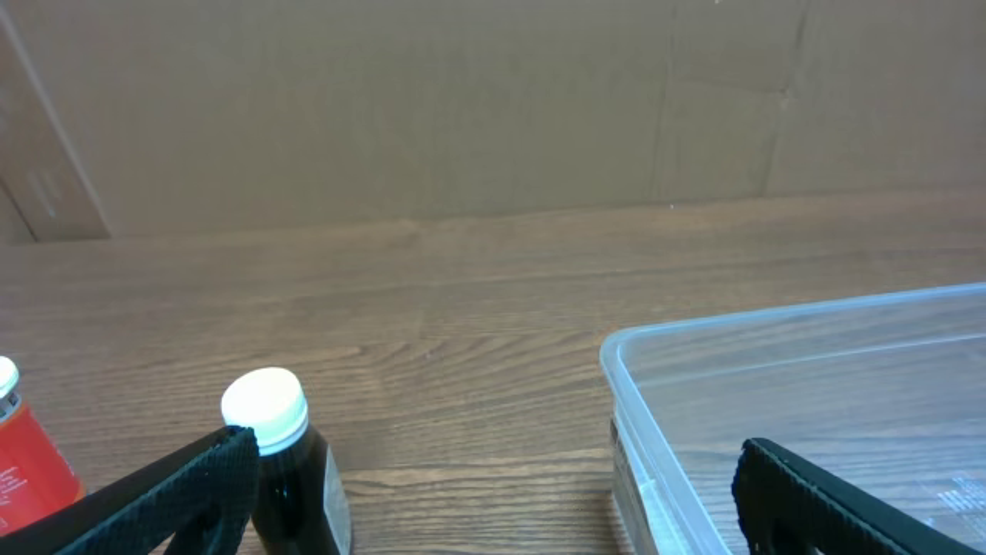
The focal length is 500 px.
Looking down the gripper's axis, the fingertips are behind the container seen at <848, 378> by 153 mm.
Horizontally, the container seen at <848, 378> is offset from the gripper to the right.
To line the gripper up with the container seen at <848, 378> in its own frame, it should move 197 mm right and 99 mm down.
